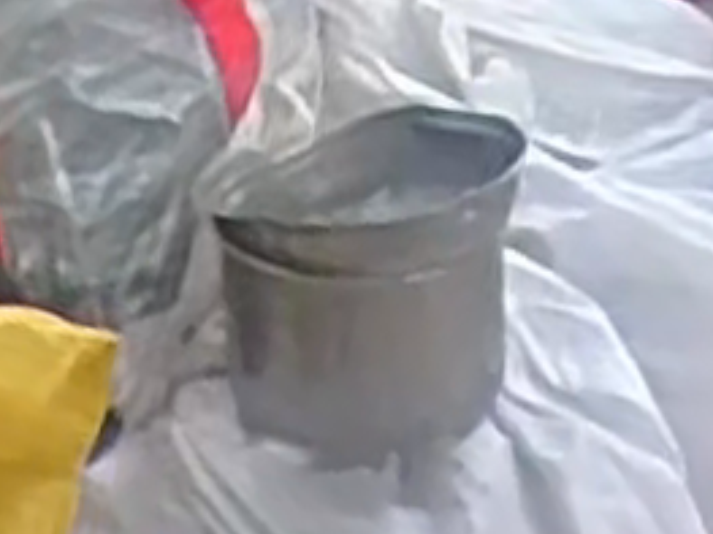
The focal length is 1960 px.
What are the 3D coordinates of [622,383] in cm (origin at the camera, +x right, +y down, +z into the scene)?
(13.3, 5.8, 98.4)

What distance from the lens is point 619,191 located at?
115.8 centimetres

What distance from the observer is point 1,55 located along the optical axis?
96.7cm

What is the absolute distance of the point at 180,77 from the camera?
0.983 metres

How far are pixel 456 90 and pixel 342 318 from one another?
0.364 metres

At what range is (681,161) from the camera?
119.2 cm

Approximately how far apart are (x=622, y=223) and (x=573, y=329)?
0.148m

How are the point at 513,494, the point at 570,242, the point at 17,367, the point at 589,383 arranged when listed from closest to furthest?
the point at 17,367 < the point at 513,494 < the point at 589,383 < the point at 570,242

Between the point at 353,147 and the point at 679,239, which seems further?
the point at 679,239

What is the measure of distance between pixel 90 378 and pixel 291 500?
0.130 m

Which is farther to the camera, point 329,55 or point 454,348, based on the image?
point 329,55

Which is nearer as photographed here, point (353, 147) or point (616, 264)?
point (353, 147)

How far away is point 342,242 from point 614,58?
1.655 feet

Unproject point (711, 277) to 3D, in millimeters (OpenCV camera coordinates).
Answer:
(208, 6, 1141)

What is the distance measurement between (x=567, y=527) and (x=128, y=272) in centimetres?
26.5

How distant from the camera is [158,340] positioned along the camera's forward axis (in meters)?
1.005

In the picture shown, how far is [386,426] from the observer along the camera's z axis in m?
0.918

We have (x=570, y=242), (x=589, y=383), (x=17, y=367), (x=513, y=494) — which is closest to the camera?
(x=17, y=367)

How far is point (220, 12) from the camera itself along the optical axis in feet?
3.282

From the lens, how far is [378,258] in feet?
2.816

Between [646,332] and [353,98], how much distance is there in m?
0.222

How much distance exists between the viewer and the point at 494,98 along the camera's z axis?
1220mm

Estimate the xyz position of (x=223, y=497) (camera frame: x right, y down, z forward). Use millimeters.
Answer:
(-60, 105, 905)
